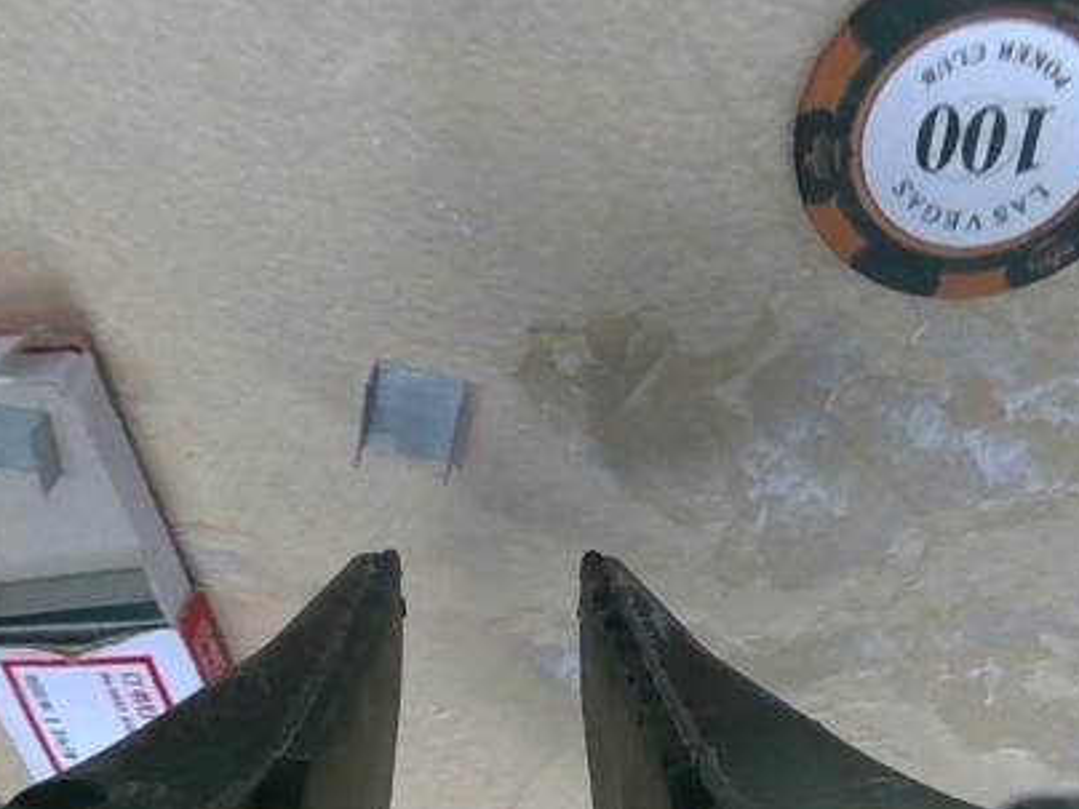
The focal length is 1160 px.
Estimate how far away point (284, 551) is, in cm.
17.8
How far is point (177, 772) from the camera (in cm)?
7.9
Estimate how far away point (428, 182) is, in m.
0.140
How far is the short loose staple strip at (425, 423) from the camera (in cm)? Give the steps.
Actual size ~ 1.4 cm
Edges: (363, 410), (462, 431)
Size in pixels = sqrt((462 - 363)**2 + (431 - 410)**2) = 101 px
Depth = focal length * actual size / size in pixels = 1160 * 1.4 / 101 = 16.1 cm
